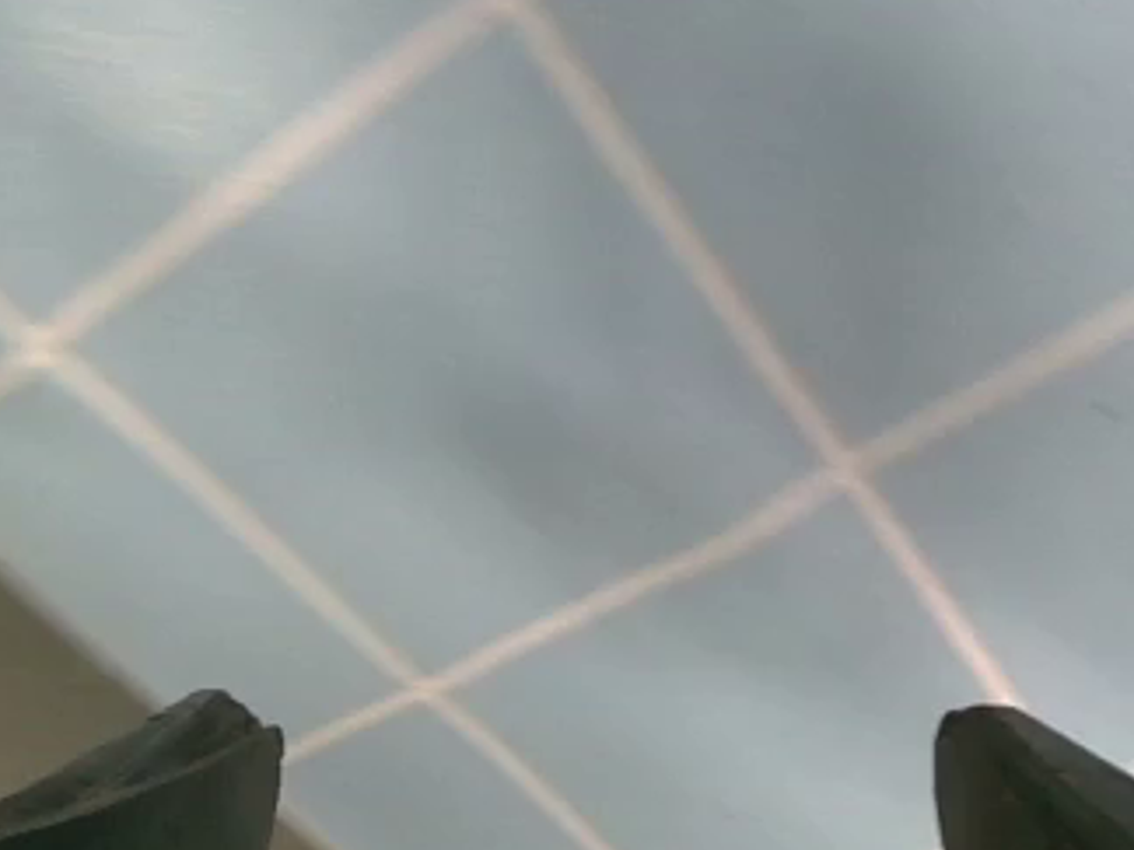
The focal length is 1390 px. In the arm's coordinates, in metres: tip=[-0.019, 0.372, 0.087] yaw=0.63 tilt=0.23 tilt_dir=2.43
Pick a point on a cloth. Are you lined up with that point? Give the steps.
Cloth: pixel (617, 285)
Spot straight below the gripper: (634, 443)
Error right in the image ≈ -0.003 m
Error up in the image ≈ 0.025 m
Image right, in the arm's axes = (cos(yaw), sin(yaw)) = (cos(0.63), sin(0.63)) = (0.808, 0.589)
Image up, in the arm's axes = (-sin(yaw), cos(yaw)) = (-0.589, 0.808)
Move = error right * image right + error up * image up = -0.003 * (0.808, 0.589) + 0.025 * (-0.589, 0.808) = (-0.017, 0.018) m
New position = tip + move = (-0.019, 0.372) + (-0.017, 0.018) = (-0.036, 0.390) m
Length of the move = sqrt((-0.017)^2 + 0.018^2) = 0.025 m
Lined up (within 0.02 m)? 0.025 >= 0.02, so no
